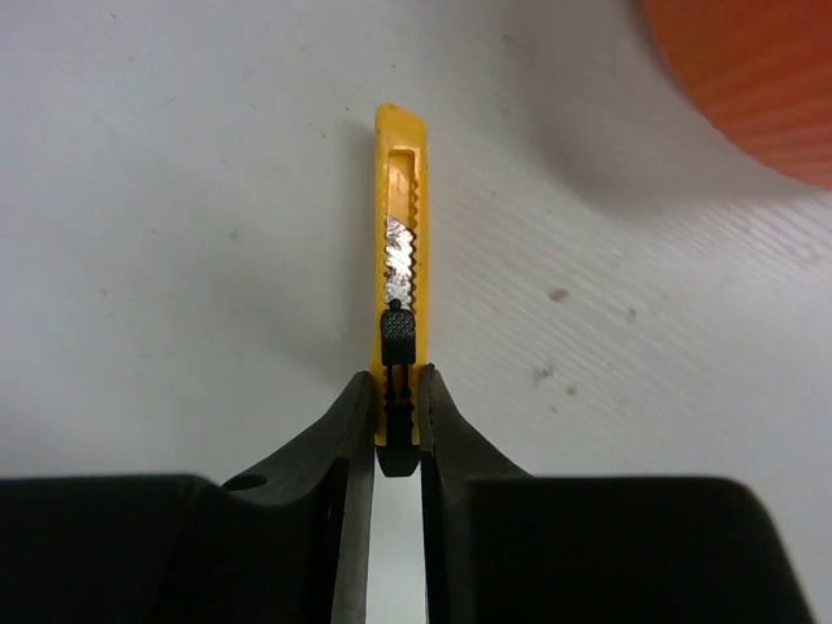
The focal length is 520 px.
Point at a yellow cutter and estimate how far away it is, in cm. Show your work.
Location: (399, 350)
Opposite edges: (396, 475), (404, 111)
Size in pixels = sqrt((404 - 396)^2 + (475 - 111)^2) = 364 px
Physical size: about 9.9 cm
Distance = focal length * physical size / size in pixels = 520 * 9.9 / 364 = 14.1 cm
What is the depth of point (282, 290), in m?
0.170
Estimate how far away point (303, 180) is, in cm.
16.2
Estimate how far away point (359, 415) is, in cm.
10.7
